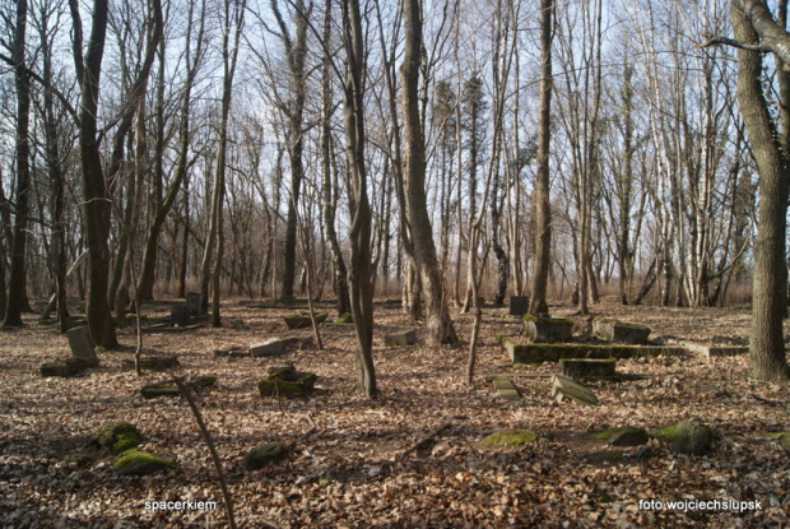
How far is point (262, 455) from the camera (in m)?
4.21
